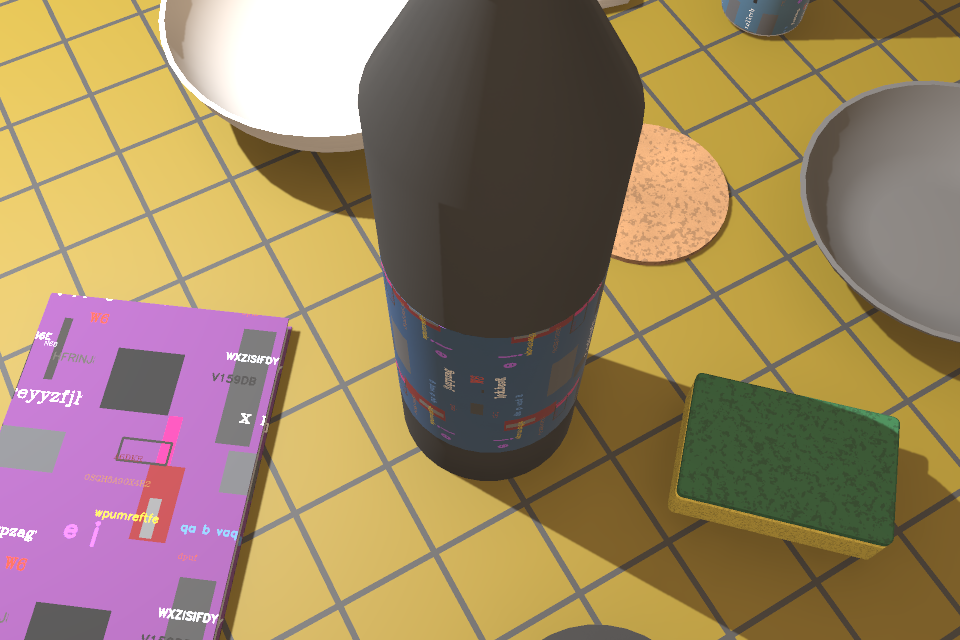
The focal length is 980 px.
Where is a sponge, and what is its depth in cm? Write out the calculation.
Location: (787, 466)
Edges: (678, 441), (895, 491)
Size in pixels = √((895 - 678)² + (491 - 441)²) = 223 px
True size ≈ 10.1 cm
Distance from the camera = focal length · true size / size in pixels = 980 · 10.1 / 223 = 44.4 cm
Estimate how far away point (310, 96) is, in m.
0.59
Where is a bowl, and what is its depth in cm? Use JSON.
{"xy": [278, 64], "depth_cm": 60.5}
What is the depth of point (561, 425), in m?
0.46
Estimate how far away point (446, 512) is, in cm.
47.6
